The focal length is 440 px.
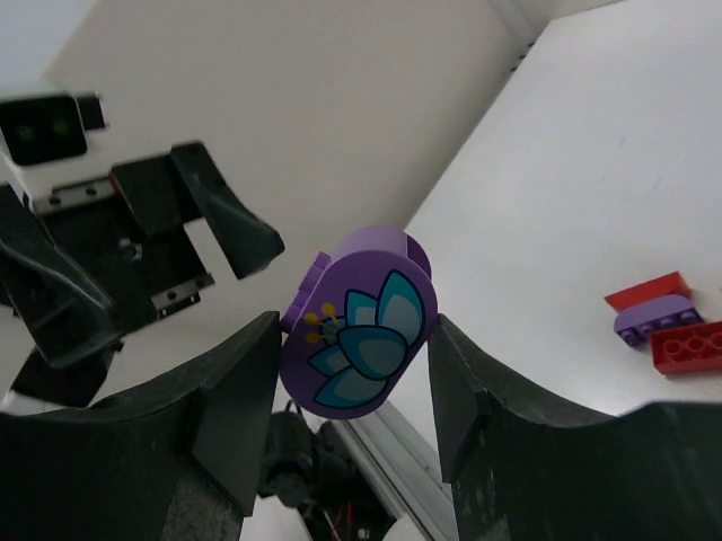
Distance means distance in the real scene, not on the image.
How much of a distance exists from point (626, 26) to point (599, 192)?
1.013 feet

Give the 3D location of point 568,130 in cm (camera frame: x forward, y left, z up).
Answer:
(61.7, -27.6, 19.2)

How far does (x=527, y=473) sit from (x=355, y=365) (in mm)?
88

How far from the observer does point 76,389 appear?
345 mm

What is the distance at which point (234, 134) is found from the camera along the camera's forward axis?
68.4cm

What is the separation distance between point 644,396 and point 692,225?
17.4 cm

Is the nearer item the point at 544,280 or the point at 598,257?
the point at 598,257

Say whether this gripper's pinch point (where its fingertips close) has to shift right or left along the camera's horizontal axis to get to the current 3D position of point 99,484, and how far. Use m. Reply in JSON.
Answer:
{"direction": "left", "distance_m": 0.029}

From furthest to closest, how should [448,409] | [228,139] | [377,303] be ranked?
[228,139] → [377,303] → [448,409]

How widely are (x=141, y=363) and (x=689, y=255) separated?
0.753m

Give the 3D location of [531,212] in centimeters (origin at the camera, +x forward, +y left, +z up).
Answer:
(58.5, -21.3, 7.3)

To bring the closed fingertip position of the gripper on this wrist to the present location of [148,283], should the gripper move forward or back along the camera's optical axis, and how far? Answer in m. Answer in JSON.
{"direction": "forward", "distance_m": 0.121}

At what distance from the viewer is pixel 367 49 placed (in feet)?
2.416

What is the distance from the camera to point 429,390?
1.810 ft

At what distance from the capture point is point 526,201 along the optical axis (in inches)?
23.72

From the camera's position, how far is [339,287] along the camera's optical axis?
13.3 centimetres

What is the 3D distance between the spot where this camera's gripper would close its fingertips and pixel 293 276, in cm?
65.0

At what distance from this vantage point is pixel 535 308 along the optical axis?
501 mm

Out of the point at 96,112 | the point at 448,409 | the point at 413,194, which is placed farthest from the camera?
the point at 413,194

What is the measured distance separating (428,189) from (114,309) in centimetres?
71.6

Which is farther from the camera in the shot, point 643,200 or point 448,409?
point 643,200

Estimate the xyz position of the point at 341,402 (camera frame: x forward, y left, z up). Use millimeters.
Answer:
(146, 10, -45)

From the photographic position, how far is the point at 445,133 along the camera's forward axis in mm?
838

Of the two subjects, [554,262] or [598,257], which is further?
[554,262]

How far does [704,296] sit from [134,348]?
0.748m

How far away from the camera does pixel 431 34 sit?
0.777 meters

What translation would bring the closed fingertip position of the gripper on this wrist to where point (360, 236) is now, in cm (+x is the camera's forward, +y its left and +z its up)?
(-0.2, -0.2, 2.9)
